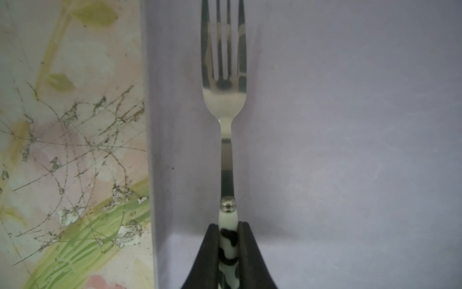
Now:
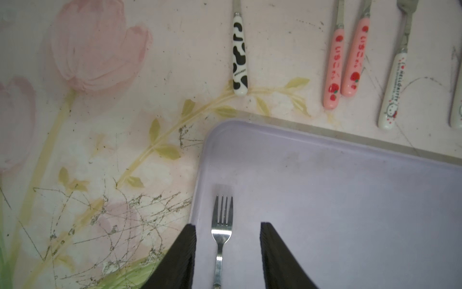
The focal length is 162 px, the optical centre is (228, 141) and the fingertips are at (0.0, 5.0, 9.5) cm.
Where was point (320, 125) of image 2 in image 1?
out of view
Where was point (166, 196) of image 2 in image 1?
[113, 98]
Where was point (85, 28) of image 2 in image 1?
out of view
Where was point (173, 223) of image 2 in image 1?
[134, 140]
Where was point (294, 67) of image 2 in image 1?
out of view
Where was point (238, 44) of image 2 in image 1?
out of view
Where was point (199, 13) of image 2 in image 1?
out of view
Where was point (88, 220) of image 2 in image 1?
[19, 156]
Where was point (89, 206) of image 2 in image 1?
[12, 134]
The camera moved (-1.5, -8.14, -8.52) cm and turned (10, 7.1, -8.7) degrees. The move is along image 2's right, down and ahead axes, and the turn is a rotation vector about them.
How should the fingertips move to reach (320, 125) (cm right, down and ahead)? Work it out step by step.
Match in image 1: out of view, so can't triangulate
Estimated depth ≈ 19.0 cm
Right of the camera ≈ 10.8 cm
Down from the camera ≈ -1.7 cm
Offset = (right, down, depth) - fingertips = (10.8, -1.7, 19.0) - (0.0, 5.0, 9.5) = (10.8, -6.7, 9.5) cm
Between the fingers? no
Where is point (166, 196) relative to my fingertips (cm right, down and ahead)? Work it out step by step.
Match in image 1: (113, 98)
Lens distortion: small
With the camera's turn undone = (113, 98) rotated by (-10, -7.1, 8.7) degrees = (92, 105)
Shift in y = 105 - 196 = -91 px
Pixels from centre = 105 - 141 = -36 px
Depth = (focal length × move down - pixels from centre × move ahead) / shift = (162 × (-8.14) - (-36) × (-8.52)) / (-91) = (-1318.68 - 306.72) / (-91) = -1625.4 / (-91) = 17.9 cm
Right of the camera ≈ -6.9 cm
Down from the camera ≈ 5.8 cm
Offset = (right, down, depth) - fingertips = (-6.9, 5.8, 17.9) - (0.0, 5.0, 9.5) = (-6.9, 0.8, 8.4) cm
Between the fingers? no
